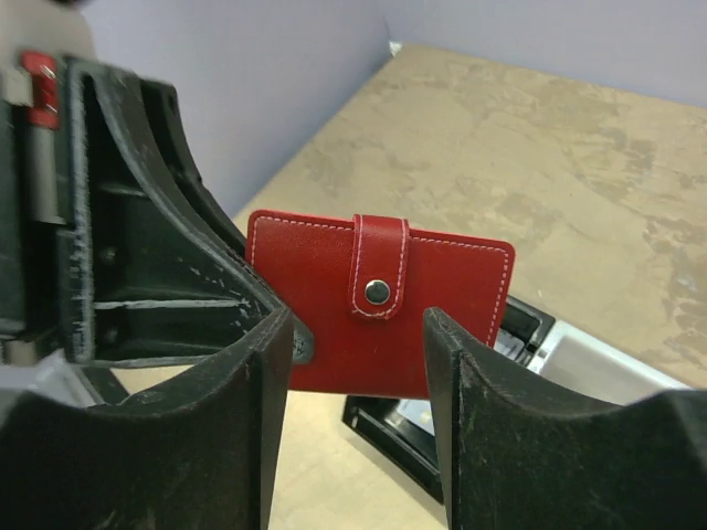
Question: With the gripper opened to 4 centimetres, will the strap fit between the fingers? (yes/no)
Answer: yes

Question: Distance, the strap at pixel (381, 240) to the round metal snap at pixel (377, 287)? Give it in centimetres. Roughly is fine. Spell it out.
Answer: two centimetres

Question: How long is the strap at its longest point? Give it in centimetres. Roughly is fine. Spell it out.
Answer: four centimetres

